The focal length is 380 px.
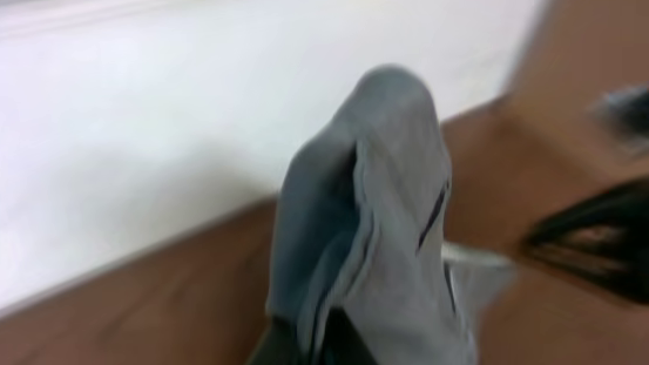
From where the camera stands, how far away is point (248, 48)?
456 millimetres

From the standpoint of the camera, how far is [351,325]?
7.5 centimetres

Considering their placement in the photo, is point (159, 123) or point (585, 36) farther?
point (585, 36)

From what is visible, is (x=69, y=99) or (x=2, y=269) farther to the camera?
(x=2, y=269)

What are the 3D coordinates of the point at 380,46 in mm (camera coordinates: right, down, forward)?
(85, -208, 582)

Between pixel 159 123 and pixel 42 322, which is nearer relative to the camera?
pixel 159 123

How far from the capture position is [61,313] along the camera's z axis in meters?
0.498

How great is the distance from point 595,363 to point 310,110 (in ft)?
1.716

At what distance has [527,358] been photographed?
512mm

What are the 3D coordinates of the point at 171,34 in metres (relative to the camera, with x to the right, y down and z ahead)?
(-0.161, -0.156, 0.395)

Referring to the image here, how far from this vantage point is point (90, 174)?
0.442m

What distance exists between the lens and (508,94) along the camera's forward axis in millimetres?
884

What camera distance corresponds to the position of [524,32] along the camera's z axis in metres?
0.791

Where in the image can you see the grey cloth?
[370, 227]

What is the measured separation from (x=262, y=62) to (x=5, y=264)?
0.406 metres

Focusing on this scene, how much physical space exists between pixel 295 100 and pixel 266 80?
64 mm

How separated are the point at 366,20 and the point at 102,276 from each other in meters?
0.525

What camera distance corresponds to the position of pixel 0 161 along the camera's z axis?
376 millimetres
